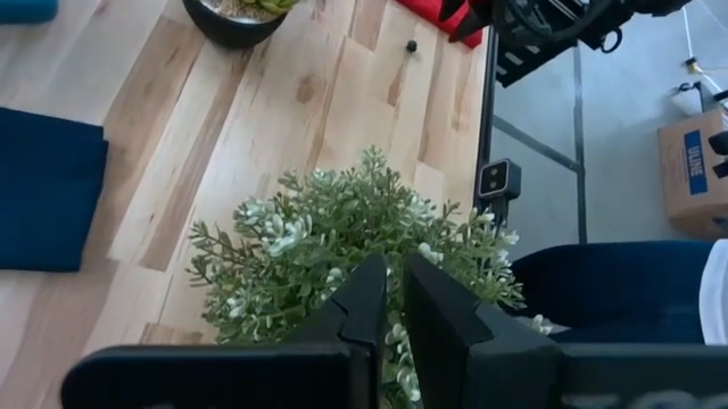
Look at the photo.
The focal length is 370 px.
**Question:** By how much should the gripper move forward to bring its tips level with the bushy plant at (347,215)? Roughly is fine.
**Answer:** approximately 8cm

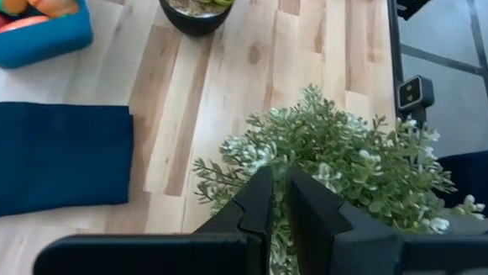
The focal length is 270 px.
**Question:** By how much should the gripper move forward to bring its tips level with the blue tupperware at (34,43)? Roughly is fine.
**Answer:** approximately 21cm

